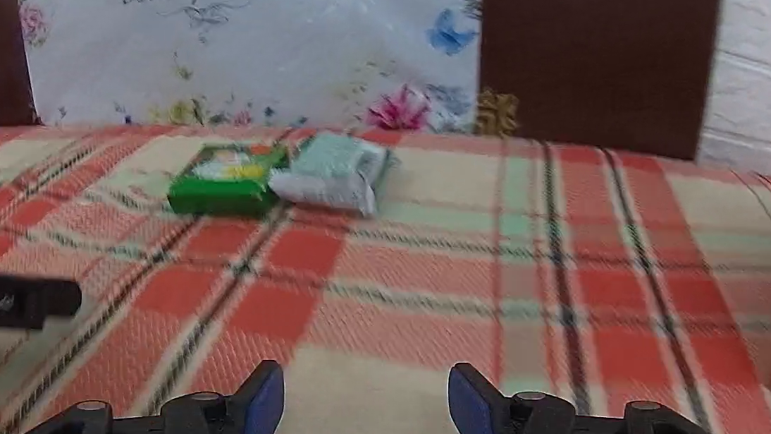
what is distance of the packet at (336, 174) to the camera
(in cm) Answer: I'd estimate 27.2 cm.
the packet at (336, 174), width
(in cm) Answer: It measures about 4.9 cm.
